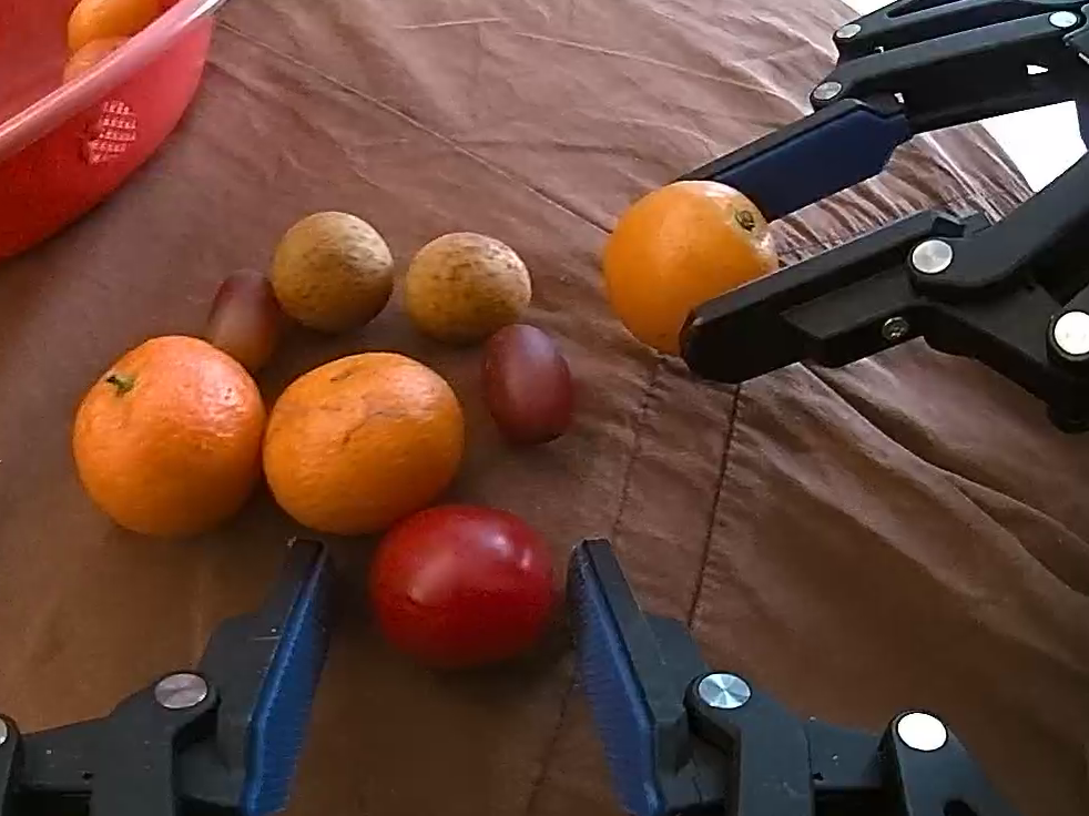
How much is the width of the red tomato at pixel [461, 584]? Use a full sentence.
The red tomato at pixel [461, 584] is approximately 30 mm in width.
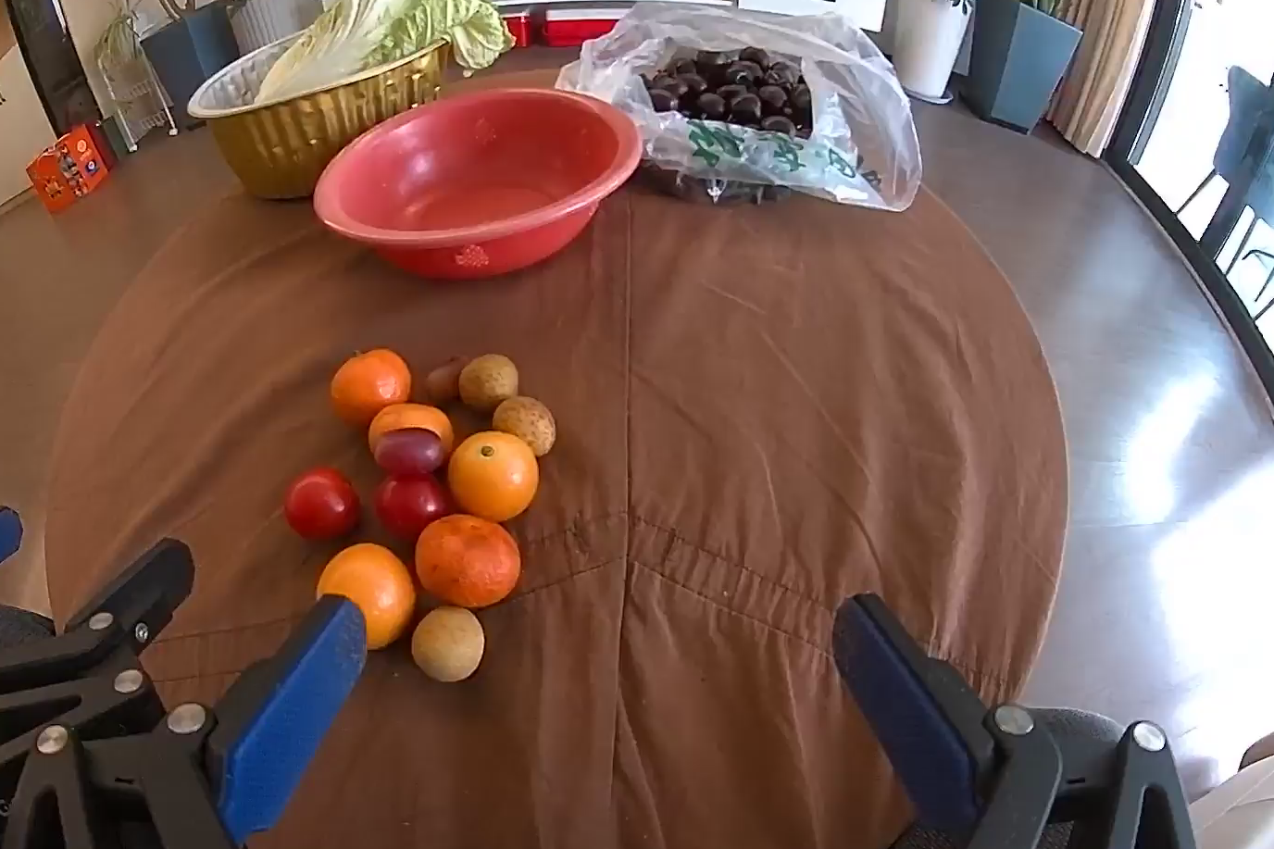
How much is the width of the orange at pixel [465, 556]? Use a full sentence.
The orange at pixel [465, 556] is approximately 38 mm in width.
